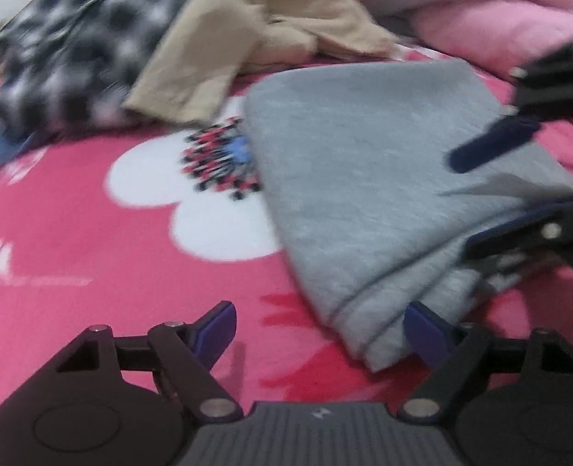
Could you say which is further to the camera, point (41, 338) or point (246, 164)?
point (246, 164)

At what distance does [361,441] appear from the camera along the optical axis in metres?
0.051

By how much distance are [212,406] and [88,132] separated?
1.068ft

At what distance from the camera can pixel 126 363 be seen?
0.088m

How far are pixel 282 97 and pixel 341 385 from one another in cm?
19.1

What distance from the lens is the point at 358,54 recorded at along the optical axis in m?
0.416

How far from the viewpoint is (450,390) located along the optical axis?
0.062 meters

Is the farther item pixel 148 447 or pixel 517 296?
pixel 517 296

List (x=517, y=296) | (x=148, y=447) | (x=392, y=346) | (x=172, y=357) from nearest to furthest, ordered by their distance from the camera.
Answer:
(x=148, y=447)
(x=172, y=357)
(x=392, y=346)
(x=517, y=296)

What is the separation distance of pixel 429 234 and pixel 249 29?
27.9 cm

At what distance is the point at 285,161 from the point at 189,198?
0.255ft

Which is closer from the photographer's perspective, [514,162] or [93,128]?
[514,162]

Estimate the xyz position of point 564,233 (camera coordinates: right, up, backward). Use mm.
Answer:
(119, -1, -113)

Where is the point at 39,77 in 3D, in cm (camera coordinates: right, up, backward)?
(-24.8, 14.9, -24.8)

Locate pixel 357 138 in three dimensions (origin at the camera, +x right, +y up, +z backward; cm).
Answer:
(4.7, 6.4, -22.2)

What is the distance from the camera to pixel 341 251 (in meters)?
0.171

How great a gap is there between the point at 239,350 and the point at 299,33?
1.129 ft

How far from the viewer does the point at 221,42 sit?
299mm

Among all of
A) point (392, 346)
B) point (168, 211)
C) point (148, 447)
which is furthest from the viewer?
point (168, 211)

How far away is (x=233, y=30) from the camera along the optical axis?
301 millimetres

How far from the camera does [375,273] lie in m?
0.158

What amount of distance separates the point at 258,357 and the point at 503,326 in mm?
146

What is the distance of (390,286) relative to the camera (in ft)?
0.511
